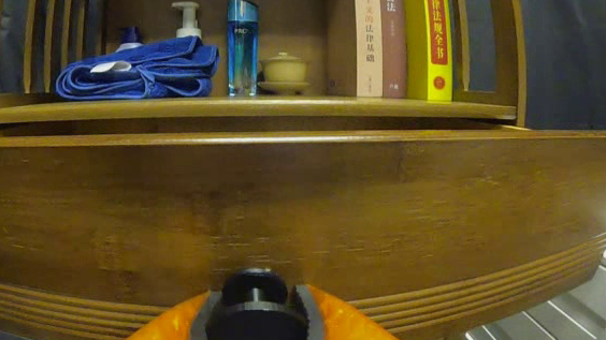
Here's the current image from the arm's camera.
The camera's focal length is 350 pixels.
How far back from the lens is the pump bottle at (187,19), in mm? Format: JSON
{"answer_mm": 541}
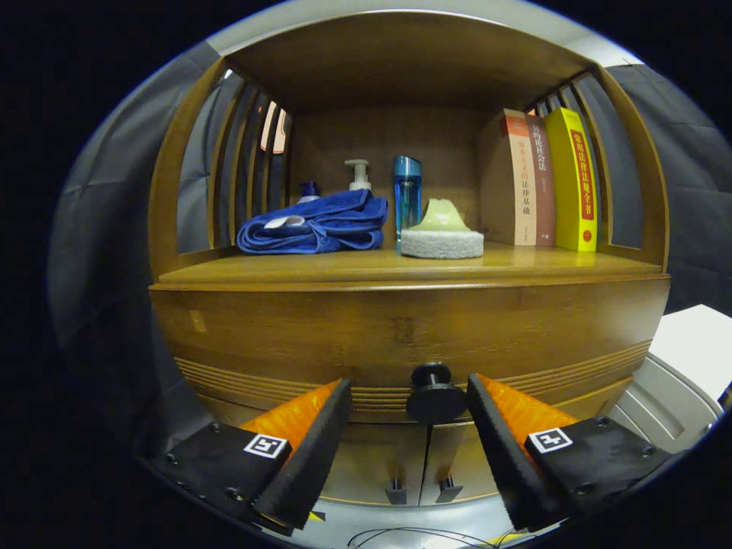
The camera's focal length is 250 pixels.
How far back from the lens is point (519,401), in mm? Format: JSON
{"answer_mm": 91}
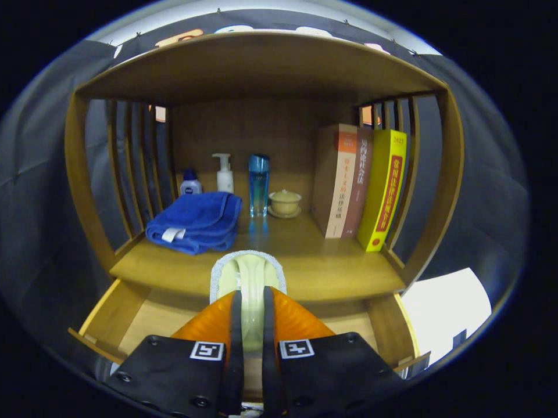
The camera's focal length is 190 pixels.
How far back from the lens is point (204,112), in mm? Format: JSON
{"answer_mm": 450}
